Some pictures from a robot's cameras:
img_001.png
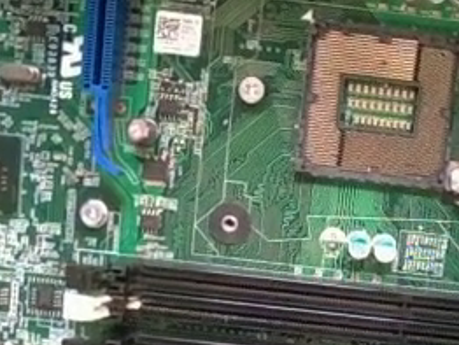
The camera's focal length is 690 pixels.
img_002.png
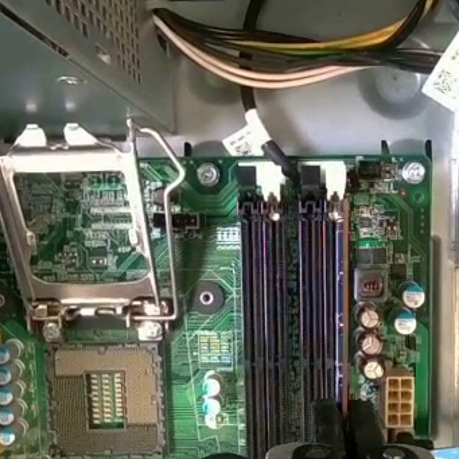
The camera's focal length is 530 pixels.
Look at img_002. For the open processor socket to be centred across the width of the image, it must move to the right.
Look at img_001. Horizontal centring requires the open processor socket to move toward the left.
